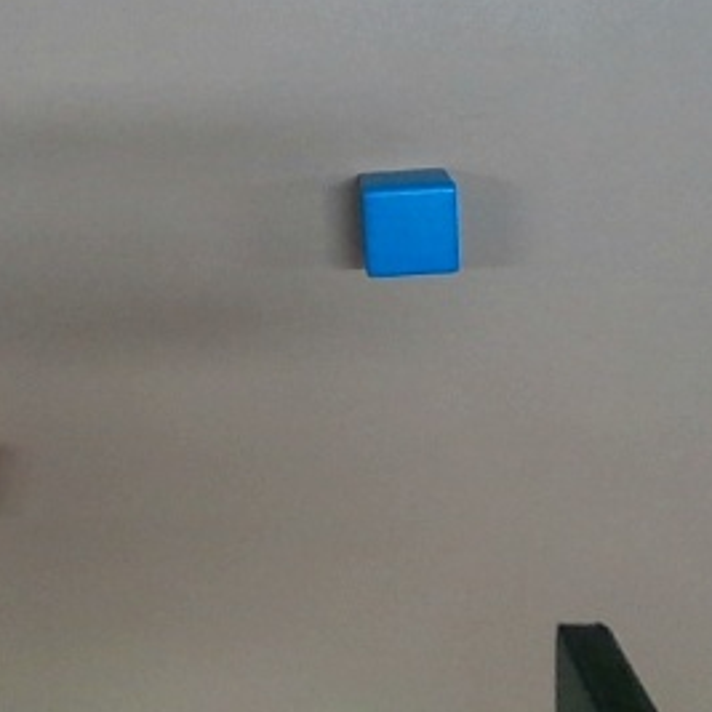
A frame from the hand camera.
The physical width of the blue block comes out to 0.049 m.
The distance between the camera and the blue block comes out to 0.550 m.
